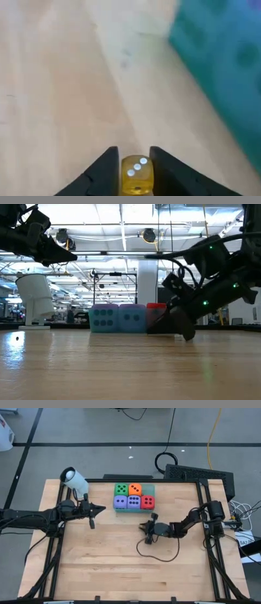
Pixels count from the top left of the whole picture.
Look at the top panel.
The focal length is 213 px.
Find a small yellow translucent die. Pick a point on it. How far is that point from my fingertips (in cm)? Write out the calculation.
Where the fingertips would meet: pixel (134, 156), depth ~ 10.9 cm
Small yellow translucent die: pixel (136, 176), depth ~ 9.1 cm
Forward = object depth - fingertip depth = 9.1 - 10.9 = -1.8 cm
Right of the fingertips ~ -0.1 cm
Down from the fingertips ~ 0.6 cm
Total distance = sqrt(forward**2 + right**2 + down**2) = sqrt((-1.8)**2 + (-0.1)**2 + 0.6**2) = 1.9 cm
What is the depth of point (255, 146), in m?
0.13
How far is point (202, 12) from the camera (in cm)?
16.2
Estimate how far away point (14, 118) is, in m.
0.11
